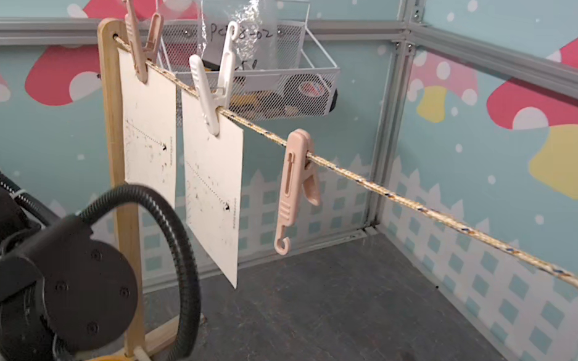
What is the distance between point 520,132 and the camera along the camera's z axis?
657 mm

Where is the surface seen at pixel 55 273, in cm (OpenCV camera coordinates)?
(-12.5, 4.6, 22.4)

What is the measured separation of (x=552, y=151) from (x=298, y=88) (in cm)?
39.0

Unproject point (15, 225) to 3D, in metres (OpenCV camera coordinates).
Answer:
(-0.184, 0.028, 0.279)

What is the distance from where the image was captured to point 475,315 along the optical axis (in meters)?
0.792

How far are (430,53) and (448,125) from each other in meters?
0.137

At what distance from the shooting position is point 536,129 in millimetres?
633

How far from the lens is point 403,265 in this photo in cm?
86.9

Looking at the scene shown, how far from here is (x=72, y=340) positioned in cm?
22.3

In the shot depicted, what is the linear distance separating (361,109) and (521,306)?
0.446 m

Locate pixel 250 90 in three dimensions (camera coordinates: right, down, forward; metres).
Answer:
(-0.053, -0.119, 0.571)

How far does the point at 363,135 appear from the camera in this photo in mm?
913

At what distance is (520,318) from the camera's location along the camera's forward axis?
70.7cm

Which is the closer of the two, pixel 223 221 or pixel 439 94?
pixel 223 221

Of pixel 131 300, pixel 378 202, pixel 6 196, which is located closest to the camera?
pixel 131 300

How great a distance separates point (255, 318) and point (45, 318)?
0.523 m

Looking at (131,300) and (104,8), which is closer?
(131,300)

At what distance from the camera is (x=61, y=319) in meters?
0.220

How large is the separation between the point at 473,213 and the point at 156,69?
626 mm

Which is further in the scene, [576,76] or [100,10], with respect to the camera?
[100,10]

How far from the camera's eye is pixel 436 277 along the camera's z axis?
0.867 meters

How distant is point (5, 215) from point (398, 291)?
2.241 feet

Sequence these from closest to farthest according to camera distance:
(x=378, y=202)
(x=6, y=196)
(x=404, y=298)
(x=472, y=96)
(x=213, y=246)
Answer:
(x=6, y=196) → (x=213, y=246) → (x=472, y=96) → (x=404, y=298) → (x=378, y=202)
